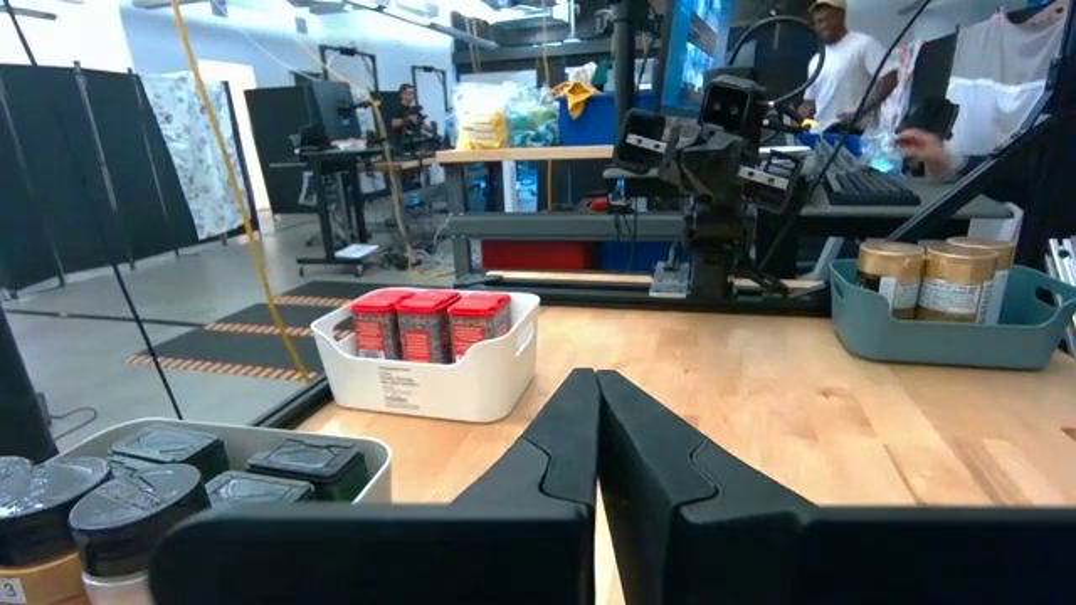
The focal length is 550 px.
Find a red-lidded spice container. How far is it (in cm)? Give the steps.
Pixel: (424, 308)
Edge pixels: (399, 323), (449, 327)
Apparent span = √((449 − 399)² + (327 − 323)²) = 50 px
Actual span ≈ 5.1 cm
Distance from the camera = focal length × actual span ÷ apparent span = 550 × 5.1 ÷ 50 = 56.1 cm
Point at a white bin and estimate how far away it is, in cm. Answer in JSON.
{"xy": [468, 392], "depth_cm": 47.3}
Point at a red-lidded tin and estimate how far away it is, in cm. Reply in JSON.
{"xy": [375, 308], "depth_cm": 54.2}
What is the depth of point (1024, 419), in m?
0.454
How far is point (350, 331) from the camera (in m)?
0.562
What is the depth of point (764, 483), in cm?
6.3
